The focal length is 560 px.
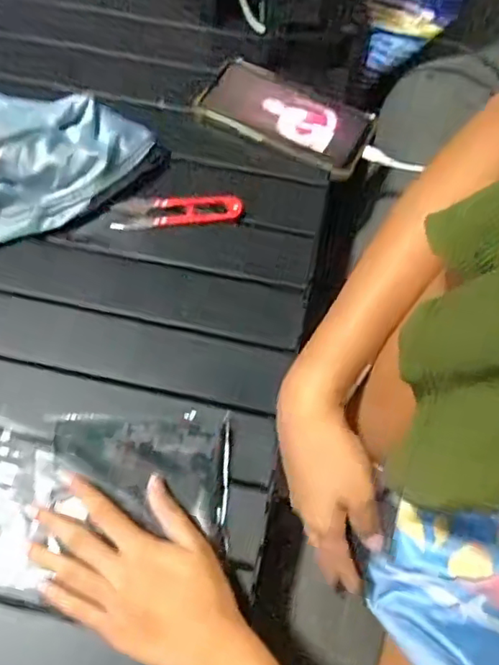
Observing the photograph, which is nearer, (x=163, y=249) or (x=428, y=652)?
(x=428, y=652)

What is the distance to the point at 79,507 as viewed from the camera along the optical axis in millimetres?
375

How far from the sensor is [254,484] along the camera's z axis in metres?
0.417

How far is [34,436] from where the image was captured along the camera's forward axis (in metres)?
0.417

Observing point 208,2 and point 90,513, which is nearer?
point 90,513

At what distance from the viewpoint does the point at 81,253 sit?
50.1 centimetres

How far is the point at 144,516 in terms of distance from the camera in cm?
38.6

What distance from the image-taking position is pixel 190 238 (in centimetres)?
51.5

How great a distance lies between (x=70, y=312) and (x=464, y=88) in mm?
518

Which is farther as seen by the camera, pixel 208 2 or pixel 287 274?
pixel 208 2

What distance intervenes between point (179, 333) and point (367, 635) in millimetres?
284

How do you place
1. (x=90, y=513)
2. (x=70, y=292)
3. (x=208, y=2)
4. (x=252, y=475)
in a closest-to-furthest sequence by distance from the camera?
(x=90, y=513) → (x=252, y=475) → (x=70, y=292) → (x=208, y=2)

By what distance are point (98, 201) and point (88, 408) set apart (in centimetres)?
19.4

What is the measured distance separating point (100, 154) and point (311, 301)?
0.718 ft

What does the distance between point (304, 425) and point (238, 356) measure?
11.6 centimetres

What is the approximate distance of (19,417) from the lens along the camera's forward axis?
42.4 cm

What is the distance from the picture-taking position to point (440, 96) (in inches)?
27.62

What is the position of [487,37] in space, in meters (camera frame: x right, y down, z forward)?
(0.252, -0.311, 0.659)

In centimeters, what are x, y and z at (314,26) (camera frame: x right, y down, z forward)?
(7.0, -33.5, 67.1)

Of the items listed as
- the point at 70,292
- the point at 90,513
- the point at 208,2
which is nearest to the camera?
the point at 90,513

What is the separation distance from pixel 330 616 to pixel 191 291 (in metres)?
0.294

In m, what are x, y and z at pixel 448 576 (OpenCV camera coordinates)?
(0.147, 0.181, 0.409)

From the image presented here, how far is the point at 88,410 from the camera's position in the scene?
16.83 inches
